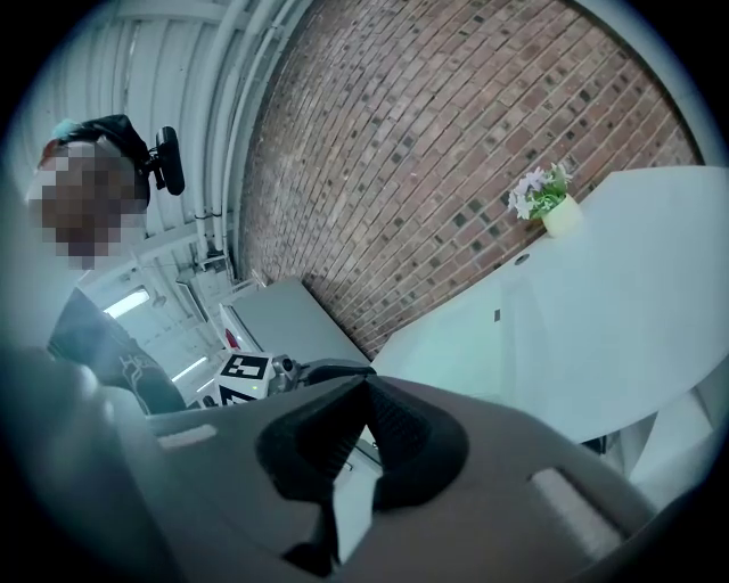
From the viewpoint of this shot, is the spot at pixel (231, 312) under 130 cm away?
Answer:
Yes.
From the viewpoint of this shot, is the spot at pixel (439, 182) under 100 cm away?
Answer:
Yes.
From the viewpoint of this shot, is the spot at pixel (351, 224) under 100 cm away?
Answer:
Yes.
